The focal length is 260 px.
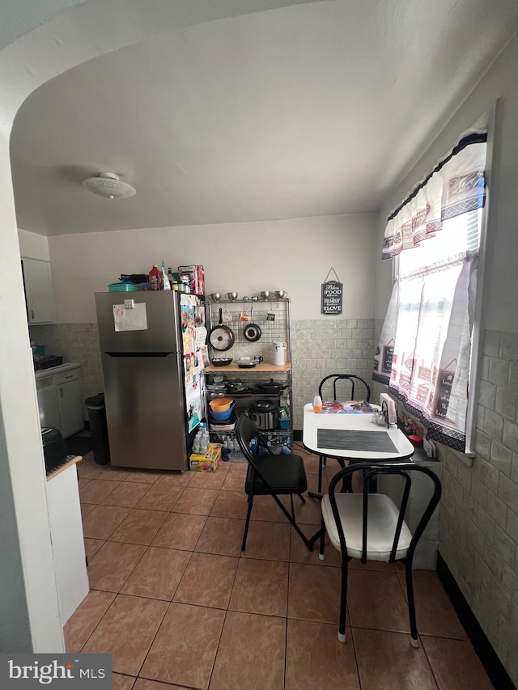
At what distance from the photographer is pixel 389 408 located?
64.2 inches

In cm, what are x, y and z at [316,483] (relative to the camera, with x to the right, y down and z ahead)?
(49, 119, 224)

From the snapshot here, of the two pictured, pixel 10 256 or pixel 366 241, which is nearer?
pixel 10 256

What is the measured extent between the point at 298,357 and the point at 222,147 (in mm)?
2009

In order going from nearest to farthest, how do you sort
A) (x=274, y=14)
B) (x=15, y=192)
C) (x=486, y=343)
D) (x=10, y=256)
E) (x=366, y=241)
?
(x=10, y=256) → (x=274, y=14) → (x=486, y=343) → (x=15, y=192) → (x=366, y=241)

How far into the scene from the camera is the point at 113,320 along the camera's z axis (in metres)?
2.29

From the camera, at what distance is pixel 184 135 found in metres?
1.43

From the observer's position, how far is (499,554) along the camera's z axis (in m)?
1.01

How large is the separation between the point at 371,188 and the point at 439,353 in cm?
155

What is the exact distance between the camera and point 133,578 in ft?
4.73

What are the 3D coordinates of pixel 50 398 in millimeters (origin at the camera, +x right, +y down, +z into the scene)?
(-2300, 590, 2867)

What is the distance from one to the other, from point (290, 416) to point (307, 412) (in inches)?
33.8

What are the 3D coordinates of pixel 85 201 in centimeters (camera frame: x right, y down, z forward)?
(-150, -125, 225)

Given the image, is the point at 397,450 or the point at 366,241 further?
the point at 366,241

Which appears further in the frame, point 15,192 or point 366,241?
point 366,241

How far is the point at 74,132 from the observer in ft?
4.53

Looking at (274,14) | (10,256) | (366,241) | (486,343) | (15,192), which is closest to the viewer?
(10,256)

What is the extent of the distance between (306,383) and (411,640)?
6.57 feet

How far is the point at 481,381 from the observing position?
1135mm

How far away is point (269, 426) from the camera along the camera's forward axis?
2.63 m

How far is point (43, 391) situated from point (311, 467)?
2.89 meters

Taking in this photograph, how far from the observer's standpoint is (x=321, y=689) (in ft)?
3.25

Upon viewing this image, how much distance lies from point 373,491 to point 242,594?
44.9 inches
